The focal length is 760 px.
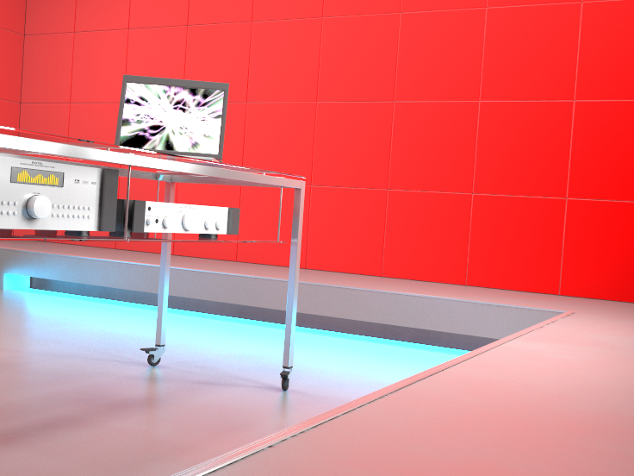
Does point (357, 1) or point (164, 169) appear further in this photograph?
point (357, 1)

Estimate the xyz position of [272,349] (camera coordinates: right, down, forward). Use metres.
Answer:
(-0.18, 0.47, 3.20)

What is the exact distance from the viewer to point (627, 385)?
1595 millimetres

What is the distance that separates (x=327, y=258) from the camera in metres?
4.52

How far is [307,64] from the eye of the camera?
4602 millimetres

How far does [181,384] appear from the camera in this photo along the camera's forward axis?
2464mm

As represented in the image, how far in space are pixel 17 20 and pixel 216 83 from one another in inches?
152

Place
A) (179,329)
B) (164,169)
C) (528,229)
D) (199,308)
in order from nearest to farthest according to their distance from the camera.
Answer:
(164,169)
(179,329)
(528,229)
(199,308)

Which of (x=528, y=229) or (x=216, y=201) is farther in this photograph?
(x=216, y=201)

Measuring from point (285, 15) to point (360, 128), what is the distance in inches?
34.8

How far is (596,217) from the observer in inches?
149

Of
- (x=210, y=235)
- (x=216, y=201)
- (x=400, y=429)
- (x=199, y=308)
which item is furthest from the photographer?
(x=216, y=201)

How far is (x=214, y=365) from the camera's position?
9.18ft

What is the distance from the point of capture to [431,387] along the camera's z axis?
4.79 ft

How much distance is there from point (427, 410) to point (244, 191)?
364 cm

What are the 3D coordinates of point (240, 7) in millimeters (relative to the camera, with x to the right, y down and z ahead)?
(-476, -1445, 4832)

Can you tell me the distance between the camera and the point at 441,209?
418cm

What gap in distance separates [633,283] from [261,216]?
220 cm

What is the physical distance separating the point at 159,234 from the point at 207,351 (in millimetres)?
969

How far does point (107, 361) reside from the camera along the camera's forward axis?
9.00 feet

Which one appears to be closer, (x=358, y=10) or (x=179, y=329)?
(x=179, y=329)

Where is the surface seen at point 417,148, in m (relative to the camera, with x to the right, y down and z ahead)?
(0.56, -0.50, 4.26)

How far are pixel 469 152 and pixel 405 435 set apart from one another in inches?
125
